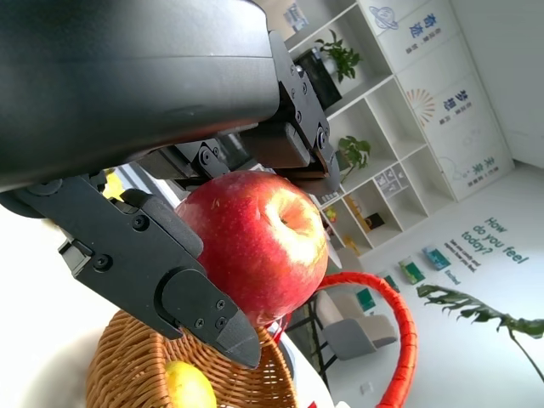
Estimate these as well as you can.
Prompt: From the camera, how far is the basket at (144, 370) in centimeters?
Response: About 19 centimetres

Prompt: From where this photo was taken, how far away is point (478, 140) in centimeters?
Response: About 362 centimetres

Prompt: How far into the scene is point (9, 223), counting from the camera in centimeters?
Response: About 26 centimetres

Prompt: Looking at this photo, what's the depth of point (345, 161) in centimeters?
Response: About 396 centimetres

Prompt: How far into the scene is point (499, 164), counting from the camera in centimeters?
Response: About 373 centimetres

